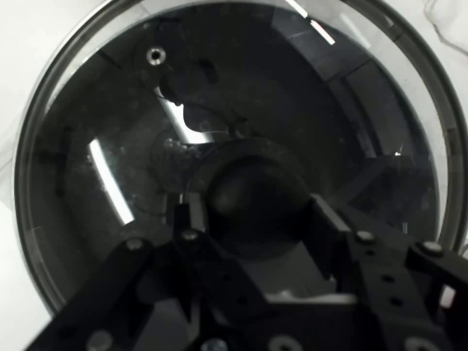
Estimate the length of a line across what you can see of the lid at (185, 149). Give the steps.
Physical span ~ 25.1 cm
Endpoints: (16, 160), (466, 131)
Span in the image = sqrt((466 - 16)**2 + (160 - 131)**2) = 451 px
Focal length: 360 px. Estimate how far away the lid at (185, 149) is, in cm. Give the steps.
Distance = focal length * physical span / span in the image = 360 * 25.1 / 451 = 20.0 cm
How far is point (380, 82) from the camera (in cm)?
20.3
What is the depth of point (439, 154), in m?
0.21
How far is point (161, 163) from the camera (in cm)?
20.2
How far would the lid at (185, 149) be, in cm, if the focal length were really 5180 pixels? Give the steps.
Distance = focal length * physical span / span in the image = 5180 * 25.1 / 451 = 288.3 cm
